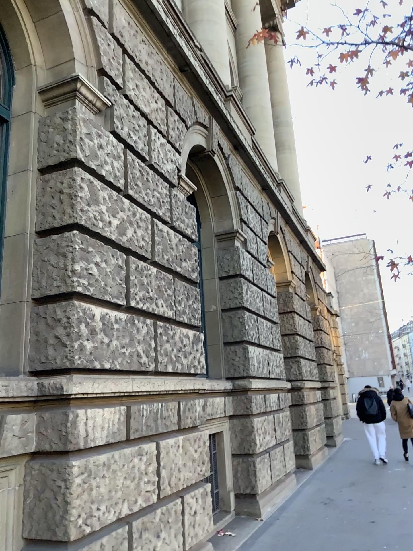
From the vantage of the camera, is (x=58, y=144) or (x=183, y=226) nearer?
(x=58, y=144)

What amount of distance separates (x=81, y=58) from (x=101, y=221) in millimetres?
1365

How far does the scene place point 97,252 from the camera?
3457 mm

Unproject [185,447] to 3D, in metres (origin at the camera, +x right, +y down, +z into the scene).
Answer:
(-0.19, 1.68, 4.31)

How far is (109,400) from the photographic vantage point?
10.7 ft

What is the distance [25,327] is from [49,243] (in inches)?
24.0

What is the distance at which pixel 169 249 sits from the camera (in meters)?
4.58

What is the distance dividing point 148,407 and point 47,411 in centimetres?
98

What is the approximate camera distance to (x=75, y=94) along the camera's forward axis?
3.60 metres

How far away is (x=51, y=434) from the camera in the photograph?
2980 mm

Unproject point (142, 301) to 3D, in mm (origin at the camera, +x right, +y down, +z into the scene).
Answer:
(-542, 270, 3893)

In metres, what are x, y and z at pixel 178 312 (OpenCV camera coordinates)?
(-0.27, 0.42, 4.55)

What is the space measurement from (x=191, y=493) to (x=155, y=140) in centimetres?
346

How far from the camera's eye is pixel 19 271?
10.8ft

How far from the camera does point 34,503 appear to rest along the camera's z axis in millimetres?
2871

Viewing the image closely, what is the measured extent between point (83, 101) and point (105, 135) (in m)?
0.32

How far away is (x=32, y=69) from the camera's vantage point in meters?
3.73

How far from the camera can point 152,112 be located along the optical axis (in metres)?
4.77

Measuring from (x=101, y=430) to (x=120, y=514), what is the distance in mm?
601
